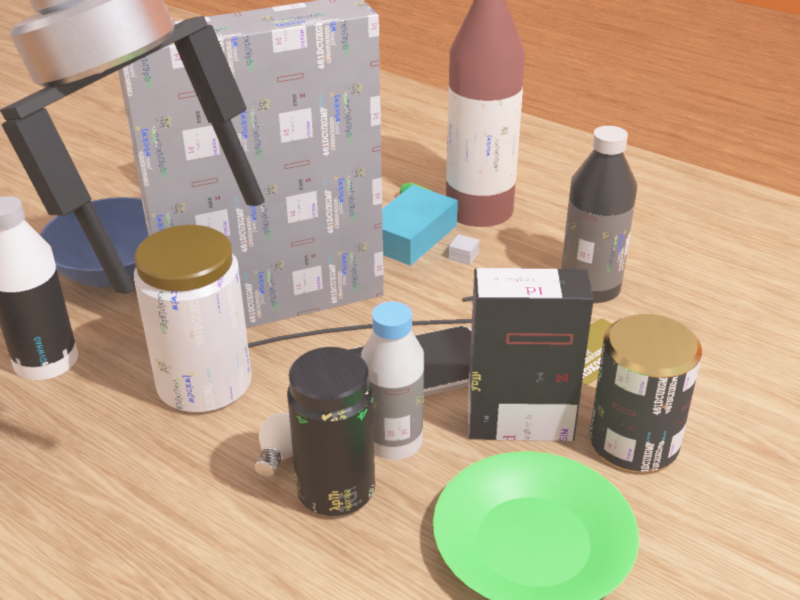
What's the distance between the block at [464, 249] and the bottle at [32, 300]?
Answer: 421 mm.
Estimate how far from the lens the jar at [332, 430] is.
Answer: 717 mm.
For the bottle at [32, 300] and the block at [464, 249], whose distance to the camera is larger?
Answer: The block.
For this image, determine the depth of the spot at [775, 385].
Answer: 896 mm.
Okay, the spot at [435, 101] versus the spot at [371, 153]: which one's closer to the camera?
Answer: The spot at [371, 153].
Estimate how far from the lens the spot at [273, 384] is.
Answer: 900 mm.
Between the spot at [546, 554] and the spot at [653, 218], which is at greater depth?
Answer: The spot at [653, 218].
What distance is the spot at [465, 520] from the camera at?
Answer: 763 mm.
